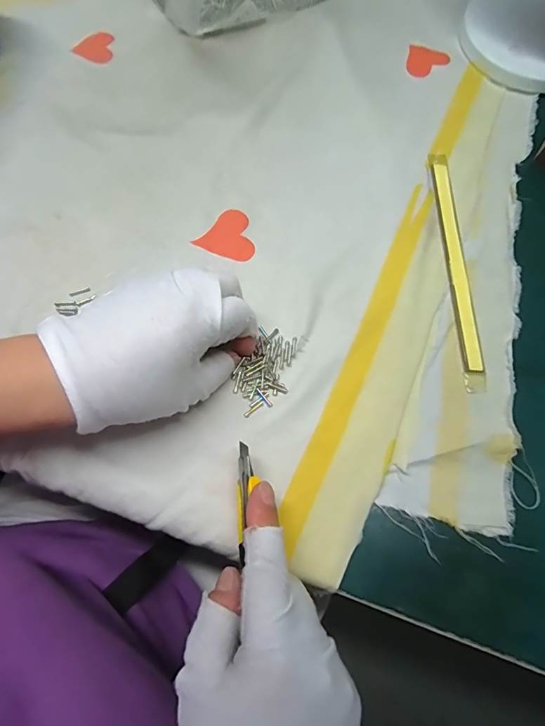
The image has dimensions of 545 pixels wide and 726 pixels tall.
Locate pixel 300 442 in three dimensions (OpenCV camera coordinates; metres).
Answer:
(0.018, 0.052, 0.266)

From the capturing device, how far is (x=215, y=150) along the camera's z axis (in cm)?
34.4

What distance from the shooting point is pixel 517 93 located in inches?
14.75

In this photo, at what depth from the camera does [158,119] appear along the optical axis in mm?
355

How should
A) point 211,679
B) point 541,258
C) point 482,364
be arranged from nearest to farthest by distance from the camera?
1. point 211,679
2. point 482,364
3. point 541,258

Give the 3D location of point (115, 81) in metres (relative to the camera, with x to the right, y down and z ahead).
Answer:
(-0.145, -0.259, 0.377)

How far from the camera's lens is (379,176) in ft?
1.105

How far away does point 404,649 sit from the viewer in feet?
2.684

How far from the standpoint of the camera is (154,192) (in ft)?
1.075

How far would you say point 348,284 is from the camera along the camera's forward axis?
0.995 ft

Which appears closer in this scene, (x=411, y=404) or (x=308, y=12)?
(x=411, y=404)

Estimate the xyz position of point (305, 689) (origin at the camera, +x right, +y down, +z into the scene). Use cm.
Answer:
(1.4, 13.4, 16.9)

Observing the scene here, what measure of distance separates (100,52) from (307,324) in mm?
343

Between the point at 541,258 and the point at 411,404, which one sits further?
the point at 541,258

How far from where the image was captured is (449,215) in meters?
0.326

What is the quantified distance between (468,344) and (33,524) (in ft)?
1.295

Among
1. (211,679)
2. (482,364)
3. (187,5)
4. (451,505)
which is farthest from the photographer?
(187,5)

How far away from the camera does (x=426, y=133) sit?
35.4cm

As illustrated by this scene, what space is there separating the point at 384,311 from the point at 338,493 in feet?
0.433

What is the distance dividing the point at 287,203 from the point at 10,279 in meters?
0.217

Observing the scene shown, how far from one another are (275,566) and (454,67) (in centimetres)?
44.8

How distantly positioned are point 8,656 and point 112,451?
107 millimetres

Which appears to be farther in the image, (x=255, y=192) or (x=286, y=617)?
(x=255, y=192)
